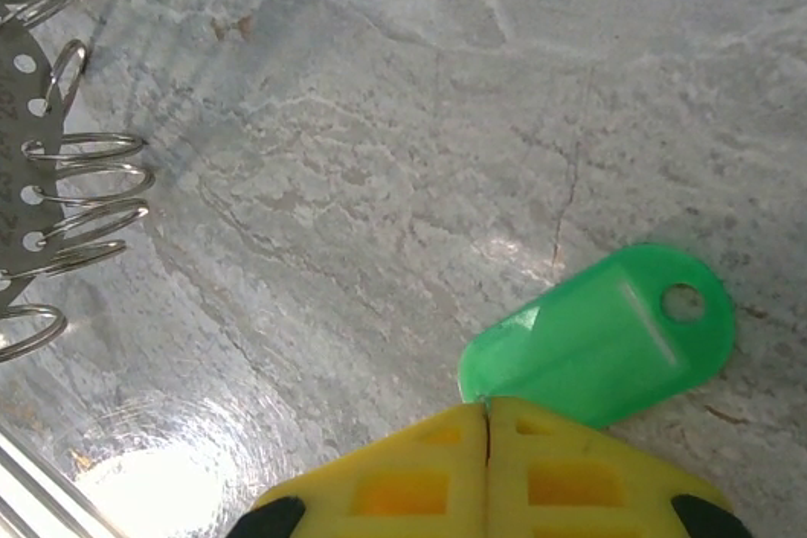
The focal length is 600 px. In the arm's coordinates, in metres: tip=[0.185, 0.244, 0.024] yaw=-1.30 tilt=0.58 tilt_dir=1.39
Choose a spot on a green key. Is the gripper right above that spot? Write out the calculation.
Green key: pixel (601, 336)
Going straight down, the gripper lands at: (519, 400)
Gap right in the picture ≈ 0.016 m
Gap up in the picture ≈ 0.016 m
Picture right, in the arm's axes = (cos(yaw), sin(yaw)) = (cos(-1.30), sin(-1.30)) = (0.267, -0.964)
Picture up, in the arm's axes = (-sin(yaw), cos(yaw)) = (0.964, 0.267)
Move = gap right × picture right + gap up × picture up = 0.016 × (0.267, -0.964) + 0.016 × (0.964, 0.267) = (0.020, -0.011) m
New position = tip + move = (0.185, 0.244) + (0.020, -0.011) = (0.205, 0.233) m
Distance to move = √(0.020² + (-0.011)²) = 0.023 m
Lined up (within 0.02 m)? 0.023 ≥ 0.02, so no
